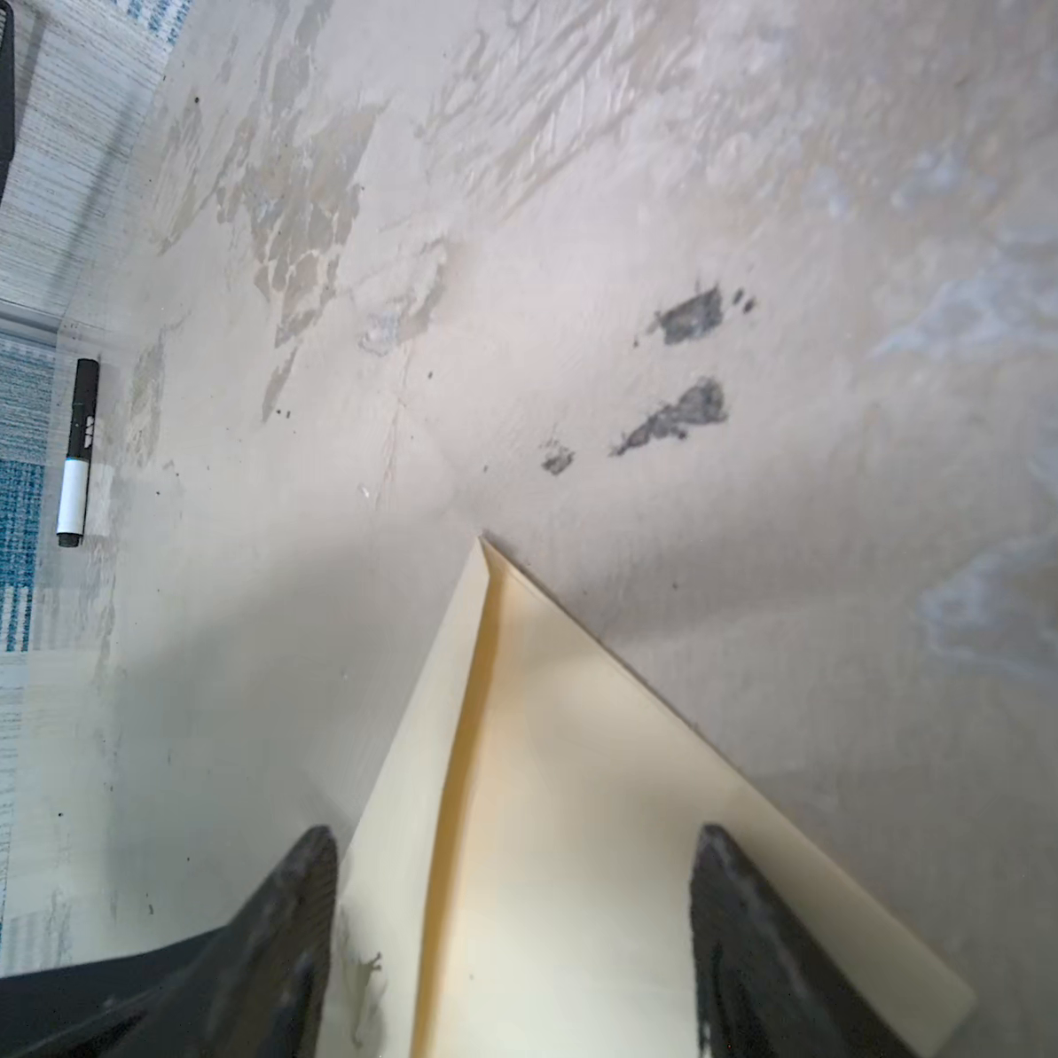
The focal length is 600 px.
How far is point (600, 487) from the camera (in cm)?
12.5
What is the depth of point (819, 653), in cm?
9.3
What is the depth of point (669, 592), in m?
0.112
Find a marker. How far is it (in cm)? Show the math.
Position in the image: (73, 500)
Opposite edges: (68, 546), (87, 358)
Size in the image = √((87 − 68)² + (546 − 358)²) = 189 px
Actual size ≈ 14.7 cm
Depth = focal length × actual size / size in the image = 600 × 14.7 / 189 = 46.7 cm
